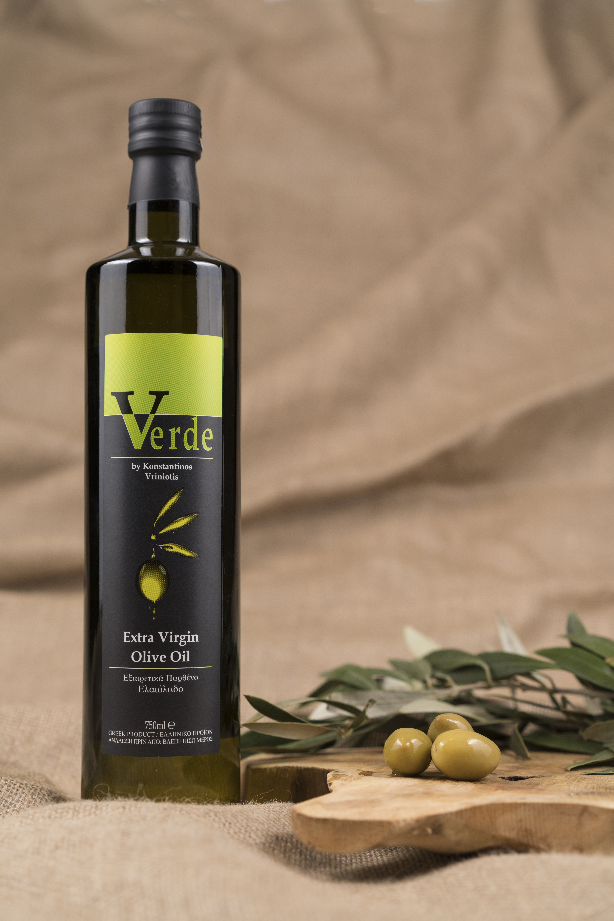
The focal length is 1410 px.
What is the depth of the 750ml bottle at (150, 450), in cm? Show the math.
Edges: (159, 98), (159, 798)
Physical size ≈ 32.0 cm
Apparent size = 798 - 98 = 700 px
Depth = focal length · physical size / apparent size = 1410 · 32.0 / 700 = 64.5 cm
